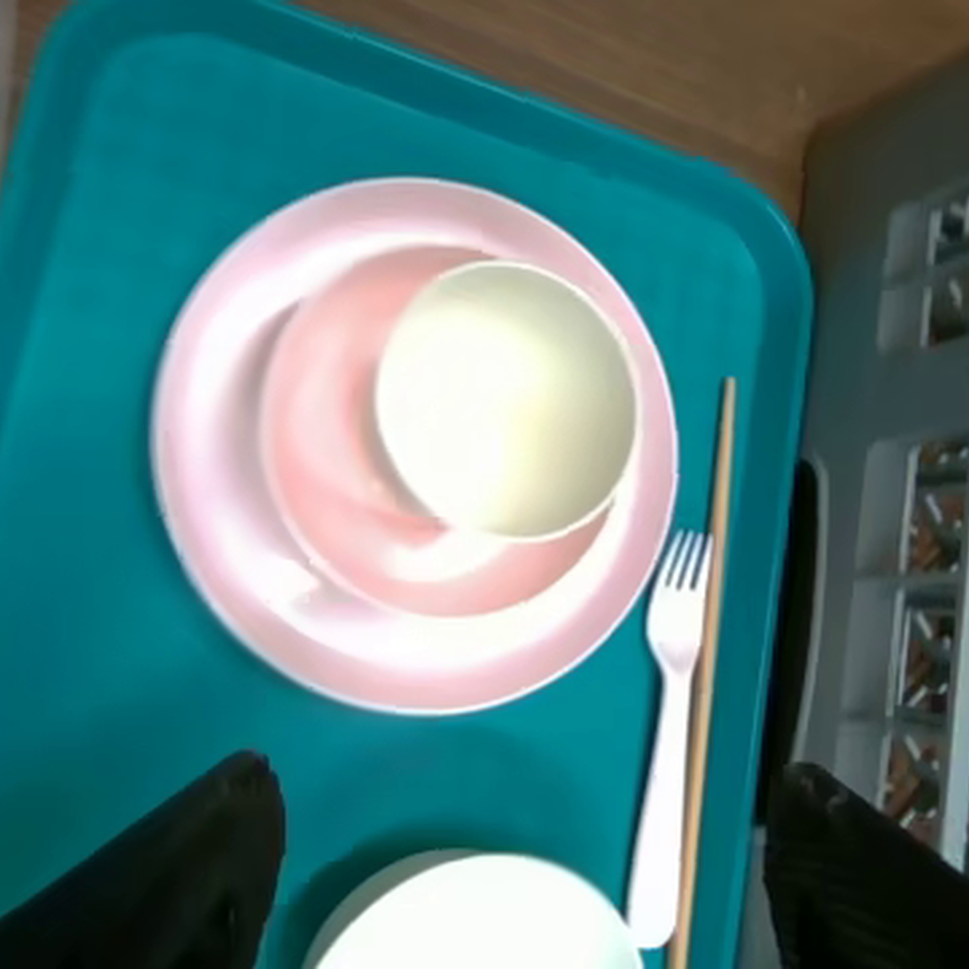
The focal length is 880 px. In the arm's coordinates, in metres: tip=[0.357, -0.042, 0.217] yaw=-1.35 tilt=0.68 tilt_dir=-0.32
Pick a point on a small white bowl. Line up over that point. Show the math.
Small white bowl: pixel (504, 394)
Where the gripper would land: (278, 657)
Error right in the image: about 0.054 m
Error up in the image: about 0.080 m
Image right, in the arm's axes = (cos(yaw), sin(yaw)) = (cos(-1.35), sin(-1.35)) = (0.219, -0.976)
Image up, in the arm's axes = (-sin(yaw), cos(yaw)) = (0.976, 0.219)
Move = error right * image right + error up * image up = 0.054 * (0.219, -0.976) + 0.080 * (0.976, 0.219) = (0.090, -0.035) m
Goal = tip + move = (0.357, -0.042) + (0.090, -0.035) = (0.447, -0.077) m
Length of the move = sqrt(0.090^2 + (-0.035)^2) = 0.097 m
Lined up before moving (within 0.02 m)? 0.097 >= 0.02, so no
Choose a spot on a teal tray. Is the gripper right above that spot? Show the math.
Teal tray: pixel (17, 542)
Where the gripper would land: (278, 657)
Error right in the image: about -0.080 m
Error up in the image: about 0.036 m
Image right, in the arm's axes = (cos(yaw), sin(yaw)) = (cos(-1.35), sin(-1.35)) = (0.219, -0.976)
Image up, in the arm's axes = (-sin(yaw), cos(yaw)) = (0.976, 0.219)
Move = error right * image right + error up * image up = -0.080 * (0.219, -0.976) + 0.036 * (0.976, 0.219) = (0.018, 0.086) m
Goal = tip + move = (0.357, -0.042) + (0.018, 0.086) = (0.375, 0.044) m
Length of the move = sqrt(0.018^2 + 0.086^2) = 0.088 m
Lined up (within 0.02 m)? 0.088 >= 0.02, so no
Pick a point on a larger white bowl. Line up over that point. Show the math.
Larger white bowl: pixel (472, 924)
Where the gripper would land: (278, 657)
Error right in the image: about 0.058 m
Error up in the image: about -0.081 m
Image right, in the arm's axes = (cos(yaw), sin(yaw)) = (cos(-1.35), sin(-1.35)) = (0.219, -0.976)
Image up, in the arm's axes = (-sin(yaw), cos(yaw)) = (0.976, 0.219)
Move = error right * image right + error up * image up = 0.058 * (0.219, -0.976) + (-0.081) * (0.976, 0.219) = (-0.066, -0.074) m
Goal = tip + move = (0.357, -0.042) + (-0.066, -0.074) = (0.291, -0.116) m
Length of the move = sqrt((-0.066)^2 + (-0.074)^2) = 0.099 m
Lined up before moving (within 0.02 m)? 0.099 >= 0.02, so no
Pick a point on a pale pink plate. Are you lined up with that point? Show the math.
Pale pink plate: pixel (246, 512)
Where the gripper would land: (278, 657)
Error right in the image: about -0.012 m
Error up in the image: about 0.048 m
Image right, in the arm's axes = (cos(yaw), sin(yaw)) = (cos(-1.35), sin(-1.35)) = (0.219, -0.976)
Image up, in the arm's axes = (-sin(yaw), cos(yaw)) = (0.976, 0.219)
Move = error right * image right + error up * image up = -0.012 * (0.219, -0.976) + 0.048 * (0.976, 0.219) = (0.044, 0.022) m
Goal = tip + move = (0.357, -0.042) + (0.044, 0.022) = (0.401, -0.020) m
Length of the move = sqrt(0.044^2 + 0.022^2) = 0.049 m
Lined up (within 0.02 m)? 0.049 >= 0.02, so no
